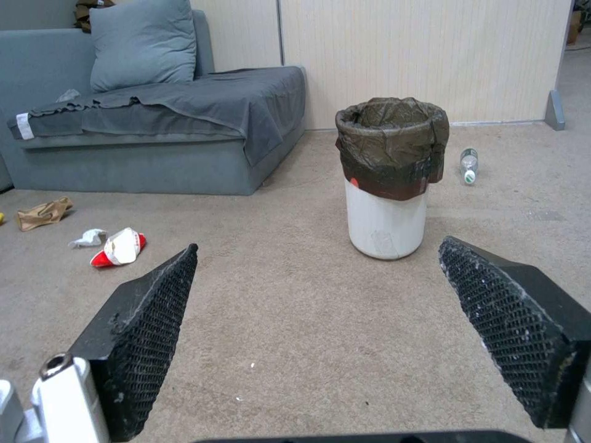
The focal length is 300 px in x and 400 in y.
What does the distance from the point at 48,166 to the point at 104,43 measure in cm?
56.2

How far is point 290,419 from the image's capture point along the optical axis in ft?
1.49

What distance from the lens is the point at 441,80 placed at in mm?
1474

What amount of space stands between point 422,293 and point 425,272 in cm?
6.2

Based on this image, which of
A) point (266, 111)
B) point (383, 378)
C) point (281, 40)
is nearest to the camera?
point (383, 378)

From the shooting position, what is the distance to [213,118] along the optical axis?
102.5cm

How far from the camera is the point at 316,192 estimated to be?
1077 mm

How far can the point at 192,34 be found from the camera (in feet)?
5.08

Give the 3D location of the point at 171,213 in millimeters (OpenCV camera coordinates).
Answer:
(-437, -37, 1070)

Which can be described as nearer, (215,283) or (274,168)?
(215,283)

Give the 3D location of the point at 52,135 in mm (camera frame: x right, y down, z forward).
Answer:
(-1035, -297, 1271)

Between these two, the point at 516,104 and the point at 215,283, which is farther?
the point at 516,104

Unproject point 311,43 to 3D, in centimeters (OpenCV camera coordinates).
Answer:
(8.9, -72.5, 157.5)

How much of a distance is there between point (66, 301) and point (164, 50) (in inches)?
43.50

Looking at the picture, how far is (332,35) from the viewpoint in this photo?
5.036 ft

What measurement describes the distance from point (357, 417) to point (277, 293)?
11.92 inches

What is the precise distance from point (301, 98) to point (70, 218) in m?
1.04

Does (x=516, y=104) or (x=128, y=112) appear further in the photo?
(x=516, y=104)

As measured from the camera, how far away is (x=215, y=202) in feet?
3.61

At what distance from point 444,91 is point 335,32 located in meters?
0.59

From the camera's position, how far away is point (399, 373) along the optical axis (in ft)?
1.61

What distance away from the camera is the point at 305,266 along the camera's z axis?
0.76 metres

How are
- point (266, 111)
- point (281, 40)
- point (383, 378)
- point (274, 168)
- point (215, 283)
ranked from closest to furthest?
point (383, 378)
point (215, 283)
point (266, 111)
point (274, 168)
point (281, 40)
